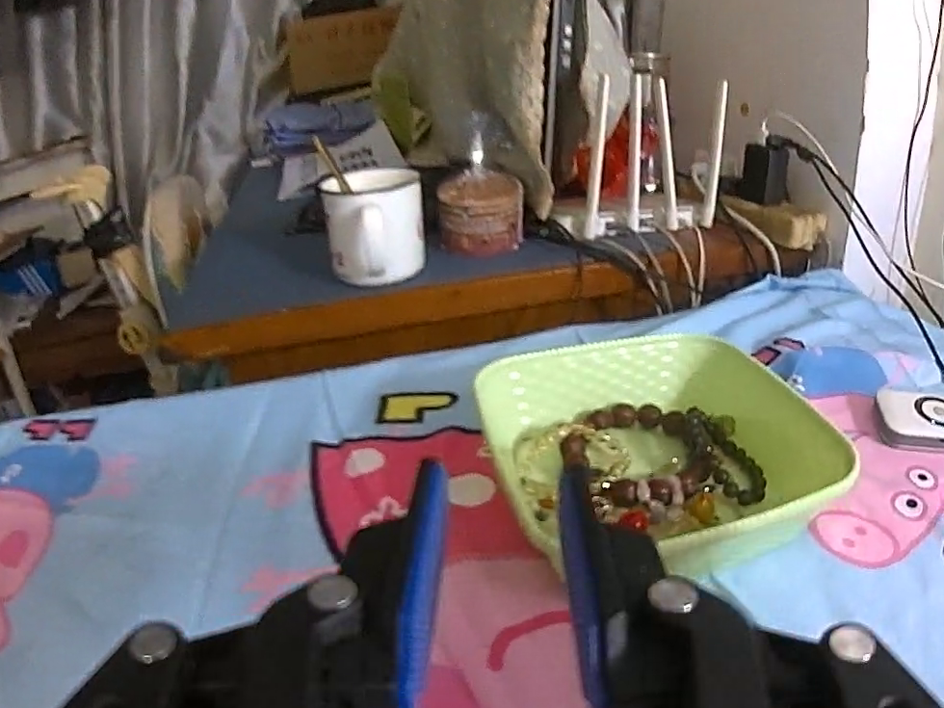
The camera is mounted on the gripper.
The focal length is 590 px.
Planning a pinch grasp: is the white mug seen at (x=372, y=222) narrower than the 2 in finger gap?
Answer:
No
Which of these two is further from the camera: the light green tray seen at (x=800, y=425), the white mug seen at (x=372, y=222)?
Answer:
The white mug
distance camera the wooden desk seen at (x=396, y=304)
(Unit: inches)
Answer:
Approximately 19.7 in
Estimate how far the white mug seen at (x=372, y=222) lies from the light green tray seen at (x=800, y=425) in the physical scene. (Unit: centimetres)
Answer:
Approximately 35.3 cm
